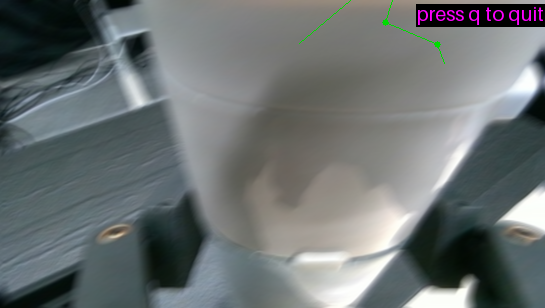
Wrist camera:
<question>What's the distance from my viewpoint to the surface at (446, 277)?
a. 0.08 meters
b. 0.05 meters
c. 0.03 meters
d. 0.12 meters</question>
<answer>a</answer>
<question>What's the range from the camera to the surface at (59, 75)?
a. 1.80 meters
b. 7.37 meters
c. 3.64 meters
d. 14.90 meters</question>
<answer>a</answer>
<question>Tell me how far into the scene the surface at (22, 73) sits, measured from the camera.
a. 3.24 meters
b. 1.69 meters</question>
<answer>b</answer>
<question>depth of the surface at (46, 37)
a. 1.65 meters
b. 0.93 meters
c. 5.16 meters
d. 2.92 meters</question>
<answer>a</answer>
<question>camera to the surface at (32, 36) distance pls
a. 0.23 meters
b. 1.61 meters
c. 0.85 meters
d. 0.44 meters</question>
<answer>b</answer>
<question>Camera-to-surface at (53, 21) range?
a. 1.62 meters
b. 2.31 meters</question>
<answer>a</answer>
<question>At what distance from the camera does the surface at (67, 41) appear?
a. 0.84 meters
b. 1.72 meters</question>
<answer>b</answer>
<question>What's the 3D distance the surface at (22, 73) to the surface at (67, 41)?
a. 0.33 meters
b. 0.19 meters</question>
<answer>a</answer>
